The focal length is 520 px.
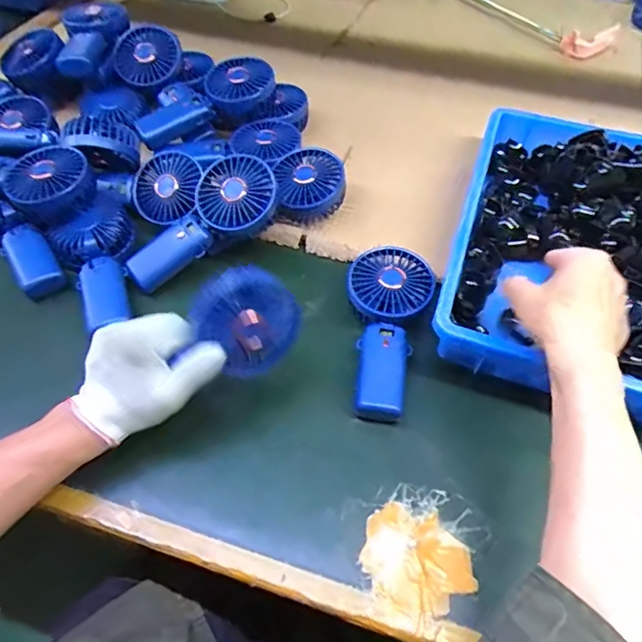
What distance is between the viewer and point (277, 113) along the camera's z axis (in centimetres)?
67.2

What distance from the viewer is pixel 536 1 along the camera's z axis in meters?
1.036

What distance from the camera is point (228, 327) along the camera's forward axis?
0.407 metres

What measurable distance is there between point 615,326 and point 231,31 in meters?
0.944

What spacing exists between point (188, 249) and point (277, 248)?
0.351 feet

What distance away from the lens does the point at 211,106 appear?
2.126 ft

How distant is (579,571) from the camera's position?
278 mm

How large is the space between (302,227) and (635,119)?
548 mm

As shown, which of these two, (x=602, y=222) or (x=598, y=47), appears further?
(x=598, y=47)

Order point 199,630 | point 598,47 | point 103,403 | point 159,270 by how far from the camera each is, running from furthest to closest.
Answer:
1. point 598,47
2. point 159,270
3. point 199,630
4. point 103,403

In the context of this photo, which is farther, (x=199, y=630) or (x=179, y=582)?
(x=179, y=582)

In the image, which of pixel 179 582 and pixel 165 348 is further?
pixel 179 582

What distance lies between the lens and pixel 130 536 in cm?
41.4

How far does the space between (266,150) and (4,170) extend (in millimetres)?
295

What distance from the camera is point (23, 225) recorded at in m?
0.587

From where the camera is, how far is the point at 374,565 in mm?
404

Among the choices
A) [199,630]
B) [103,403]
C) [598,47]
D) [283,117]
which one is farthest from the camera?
[598,47]

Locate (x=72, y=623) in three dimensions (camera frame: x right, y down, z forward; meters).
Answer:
(-0.227, 0.276, 0.473)

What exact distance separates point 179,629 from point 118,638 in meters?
0.049

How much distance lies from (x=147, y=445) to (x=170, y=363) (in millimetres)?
94

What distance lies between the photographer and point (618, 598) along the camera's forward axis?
0.882ft

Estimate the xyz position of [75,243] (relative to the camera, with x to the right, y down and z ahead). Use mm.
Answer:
(-270, -85, 571)

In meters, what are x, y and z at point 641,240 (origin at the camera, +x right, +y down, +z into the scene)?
(0.322, -0.081, 0.521)
